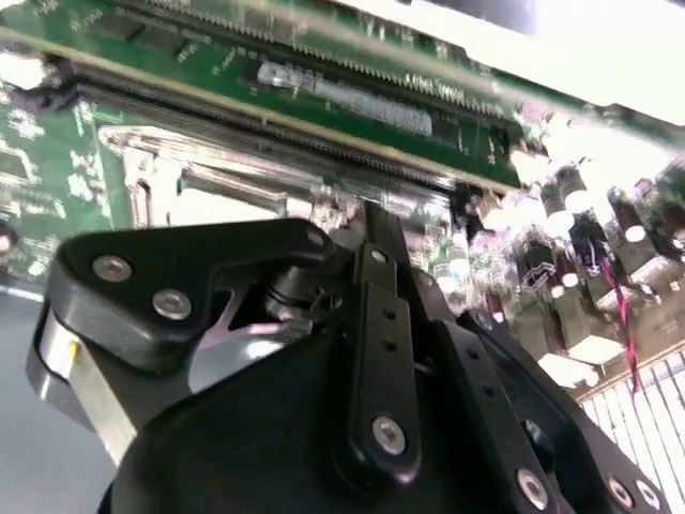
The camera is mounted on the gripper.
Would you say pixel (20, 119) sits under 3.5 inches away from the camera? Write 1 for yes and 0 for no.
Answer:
0
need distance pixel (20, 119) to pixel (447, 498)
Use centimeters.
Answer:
I'd say 18.0 centimeters.
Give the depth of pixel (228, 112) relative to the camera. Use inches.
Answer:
Pixel (228, 112) sits about 5.3 inches away.
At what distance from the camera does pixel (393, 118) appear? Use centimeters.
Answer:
Roughly 11.3 centimeters from the viewpoint.
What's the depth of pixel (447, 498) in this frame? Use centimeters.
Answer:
About 6.5 centimeters from the camera.
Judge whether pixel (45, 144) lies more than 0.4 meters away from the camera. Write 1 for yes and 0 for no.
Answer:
0
